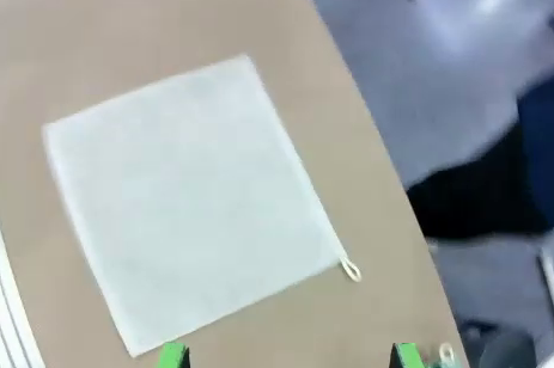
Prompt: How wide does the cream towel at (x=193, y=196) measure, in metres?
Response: 0.341 metres

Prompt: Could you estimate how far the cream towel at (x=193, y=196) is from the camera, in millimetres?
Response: 597 millimetres

